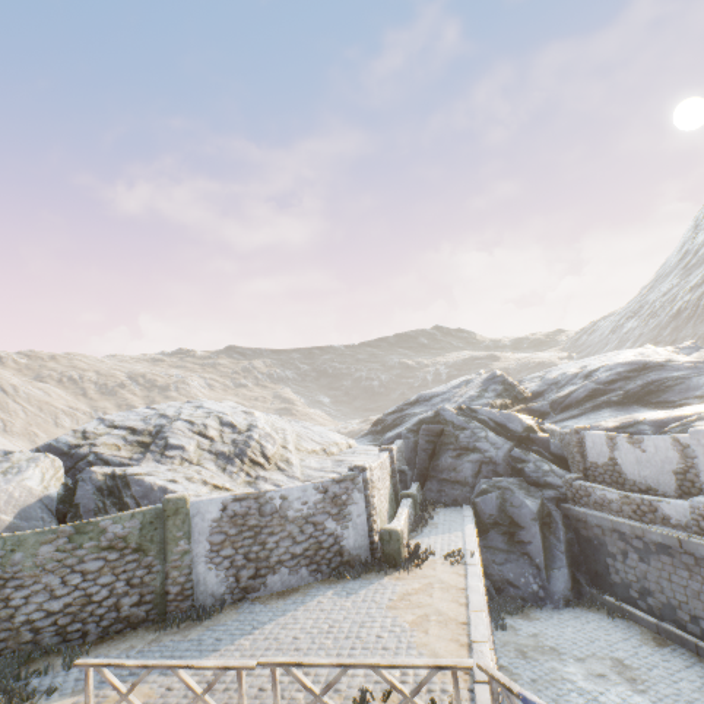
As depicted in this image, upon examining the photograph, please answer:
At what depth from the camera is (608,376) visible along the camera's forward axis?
3064cm

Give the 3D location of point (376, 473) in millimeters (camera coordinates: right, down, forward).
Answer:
(932, 4682, 18203)

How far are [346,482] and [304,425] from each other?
677 inches

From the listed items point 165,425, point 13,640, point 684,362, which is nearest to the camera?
point 13,640

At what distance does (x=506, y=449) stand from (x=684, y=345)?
2003 cm

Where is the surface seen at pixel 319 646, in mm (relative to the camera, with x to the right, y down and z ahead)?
(-732, 6597, 10851)

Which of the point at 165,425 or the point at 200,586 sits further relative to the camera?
the point at 165,425

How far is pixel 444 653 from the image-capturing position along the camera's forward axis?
9937 millimetres

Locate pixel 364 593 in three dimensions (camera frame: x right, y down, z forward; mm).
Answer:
(355, 6805, 13539)

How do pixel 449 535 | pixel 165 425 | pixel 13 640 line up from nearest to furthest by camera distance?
pixel 13 640
pixel 449 535
pixel 165 425

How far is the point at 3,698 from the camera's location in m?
9.66

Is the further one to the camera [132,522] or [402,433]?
[402,433]

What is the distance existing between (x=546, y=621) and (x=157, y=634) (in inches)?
532

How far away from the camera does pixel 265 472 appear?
21420mm

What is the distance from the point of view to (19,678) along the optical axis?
35.8ft

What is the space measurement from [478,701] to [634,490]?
13.6 metres

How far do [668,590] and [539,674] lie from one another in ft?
17.2

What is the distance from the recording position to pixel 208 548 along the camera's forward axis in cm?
1390

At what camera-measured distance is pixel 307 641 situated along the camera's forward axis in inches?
438

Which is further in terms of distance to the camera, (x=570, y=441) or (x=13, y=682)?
(x=570, y=441)

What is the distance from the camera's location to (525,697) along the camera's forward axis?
634 centimetres

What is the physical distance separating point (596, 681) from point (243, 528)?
1112cm

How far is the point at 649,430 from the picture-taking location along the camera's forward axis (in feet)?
77.6
